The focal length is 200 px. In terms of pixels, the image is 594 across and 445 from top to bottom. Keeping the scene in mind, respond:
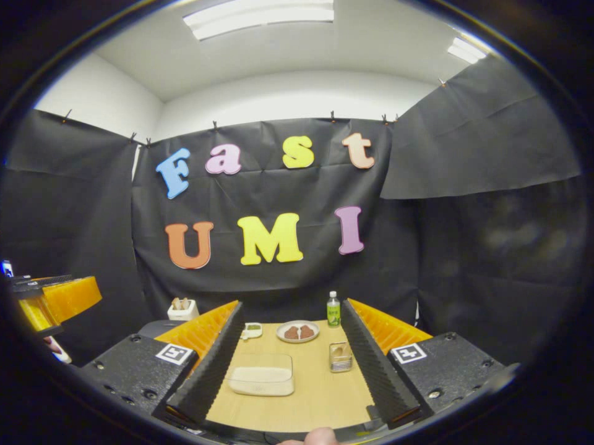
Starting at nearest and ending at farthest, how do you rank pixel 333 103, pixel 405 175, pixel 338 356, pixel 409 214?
pixel 338 356 < pixel 405 175 < pixel 409 214 < pixel 333 103

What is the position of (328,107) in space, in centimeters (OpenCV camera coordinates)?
(29.1, -115.2, 147.2)

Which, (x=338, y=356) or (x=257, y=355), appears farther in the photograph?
(x=257, y=355)

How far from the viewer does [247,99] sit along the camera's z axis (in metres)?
1.500

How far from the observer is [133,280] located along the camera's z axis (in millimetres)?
837

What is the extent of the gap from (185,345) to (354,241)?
3.777 ft

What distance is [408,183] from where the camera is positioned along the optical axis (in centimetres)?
100.6

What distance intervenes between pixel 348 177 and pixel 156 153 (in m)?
1.270

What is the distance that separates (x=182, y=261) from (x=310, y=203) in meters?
0.864

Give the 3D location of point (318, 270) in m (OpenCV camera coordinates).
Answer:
(0.124, 0.312, 1.109)

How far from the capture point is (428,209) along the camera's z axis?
39.56 inches

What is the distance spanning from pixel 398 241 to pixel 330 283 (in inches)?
20.45

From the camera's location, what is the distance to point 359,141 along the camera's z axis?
1.301 metres

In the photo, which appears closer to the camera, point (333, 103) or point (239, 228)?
point (239, 228)

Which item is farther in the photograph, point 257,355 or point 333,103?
point 333,103

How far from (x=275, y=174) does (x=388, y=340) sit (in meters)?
1.200

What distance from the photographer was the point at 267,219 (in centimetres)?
115.7

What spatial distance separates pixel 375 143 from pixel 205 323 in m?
1.576

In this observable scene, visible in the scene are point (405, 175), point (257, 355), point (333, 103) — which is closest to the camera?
point (257, 355)

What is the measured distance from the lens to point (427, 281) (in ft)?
3.190

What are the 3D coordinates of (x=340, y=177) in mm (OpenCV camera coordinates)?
(277, -331, 1227)

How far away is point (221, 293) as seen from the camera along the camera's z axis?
102.5 cm

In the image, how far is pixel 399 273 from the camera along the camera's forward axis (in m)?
1.095
